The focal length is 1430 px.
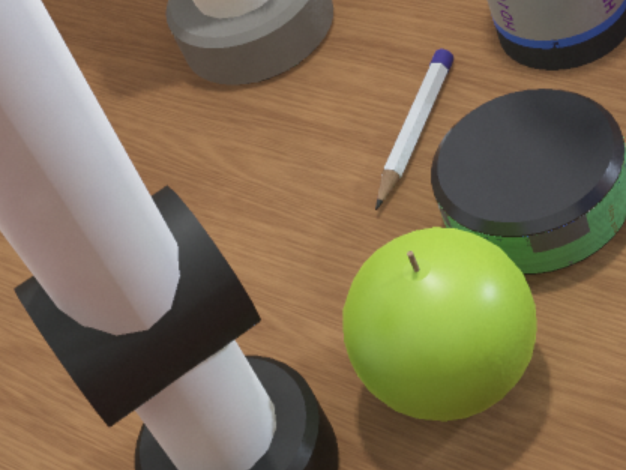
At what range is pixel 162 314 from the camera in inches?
18.98

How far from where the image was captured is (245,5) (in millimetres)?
734

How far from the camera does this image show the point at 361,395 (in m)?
0.605

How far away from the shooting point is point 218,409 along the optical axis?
1.732ft

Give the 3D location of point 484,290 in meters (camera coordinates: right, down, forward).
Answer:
(0.065, 0.021, 0.539)

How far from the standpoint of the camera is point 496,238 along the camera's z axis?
59.9 cm

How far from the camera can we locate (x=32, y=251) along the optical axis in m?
0.437

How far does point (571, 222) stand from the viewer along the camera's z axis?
1.936 ft

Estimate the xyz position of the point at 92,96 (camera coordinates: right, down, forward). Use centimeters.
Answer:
(-6.4, -4.0, 41.3)

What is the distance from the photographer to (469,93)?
70.0 cm

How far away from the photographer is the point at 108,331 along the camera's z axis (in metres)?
0.478
